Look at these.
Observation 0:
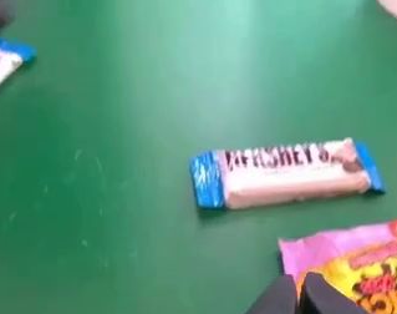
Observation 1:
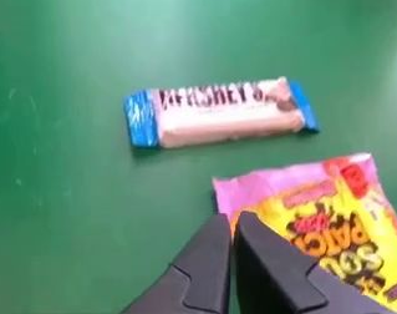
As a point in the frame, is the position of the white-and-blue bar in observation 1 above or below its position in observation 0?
above

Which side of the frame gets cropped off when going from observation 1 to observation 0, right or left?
right

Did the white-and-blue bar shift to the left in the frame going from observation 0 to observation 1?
yes

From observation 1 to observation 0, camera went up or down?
up

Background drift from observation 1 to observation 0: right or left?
right

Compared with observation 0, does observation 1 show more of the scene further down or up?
down

